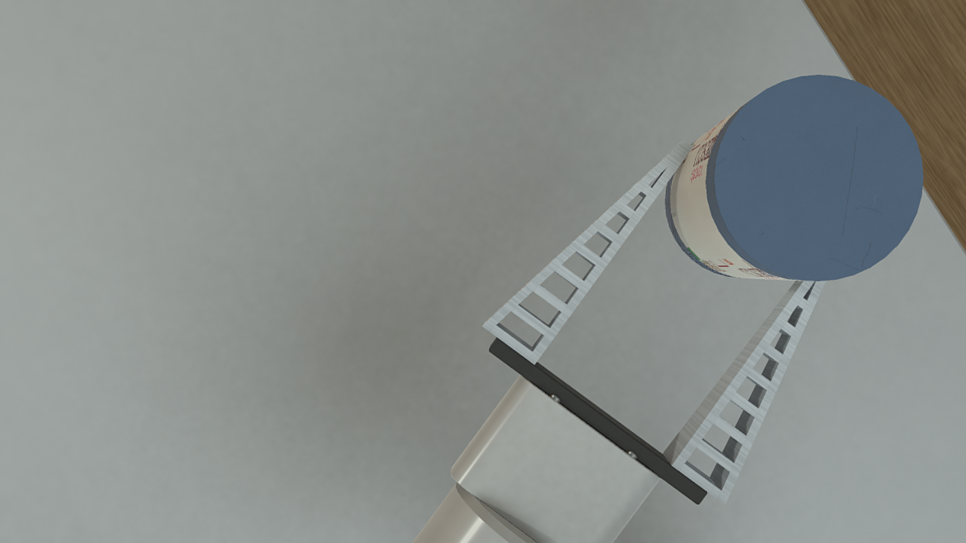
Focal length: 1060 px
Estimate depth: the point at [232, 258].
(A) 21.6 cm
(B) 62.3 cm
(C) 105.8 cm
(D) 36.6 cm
(B)
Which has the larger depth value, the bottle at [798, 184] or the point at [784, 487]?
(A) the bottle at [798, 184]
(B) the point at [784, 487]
(B)
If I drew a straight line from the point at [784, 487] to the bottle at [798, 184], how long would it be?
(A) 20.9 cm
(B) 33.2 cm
(B)
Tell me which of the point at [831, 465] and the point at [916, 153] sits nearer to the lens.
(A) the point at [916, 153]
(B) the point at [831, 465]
(A)
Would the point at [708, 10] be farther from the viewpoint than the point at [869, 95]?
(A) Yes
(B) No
(A)
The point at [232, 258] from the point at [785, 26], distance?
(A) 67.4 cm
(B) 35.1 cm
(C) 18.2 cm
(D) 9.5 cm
(B)
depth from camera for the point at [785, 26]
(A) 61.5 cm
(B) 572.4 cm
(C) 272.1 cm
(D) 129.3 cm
(A)
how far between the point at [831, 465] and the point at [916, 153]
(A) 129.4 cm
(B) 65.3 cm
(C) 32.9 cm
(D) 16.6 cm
(C)
